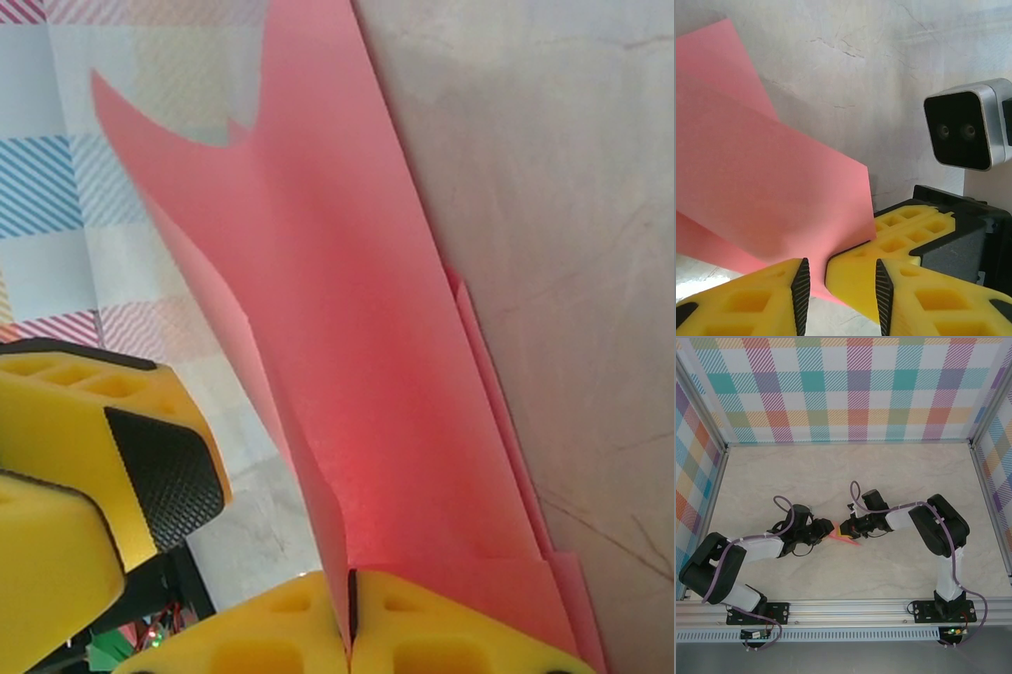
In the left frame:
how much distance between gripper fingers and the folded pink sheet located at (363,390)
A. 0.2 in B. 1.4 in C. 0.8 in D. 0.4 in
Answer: B
